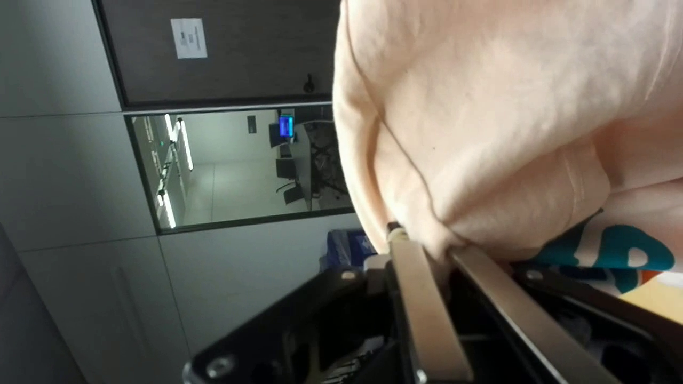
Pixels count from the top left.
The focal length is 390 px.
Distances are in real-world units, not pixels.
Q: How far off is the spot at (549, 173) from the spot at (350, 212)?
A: Approximately 166.3 in.
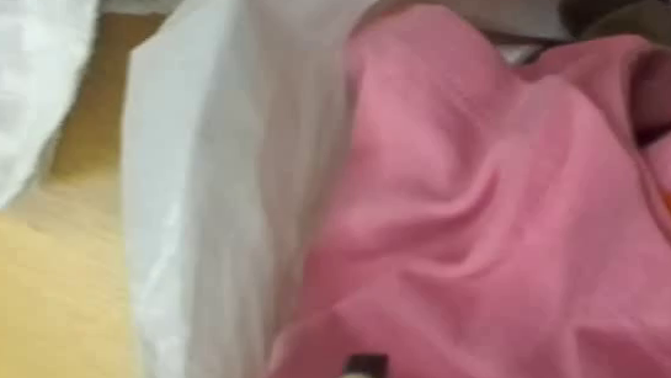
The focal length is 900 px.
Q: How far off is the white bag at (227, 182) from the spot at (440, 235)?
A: Approximately 2.1 in.
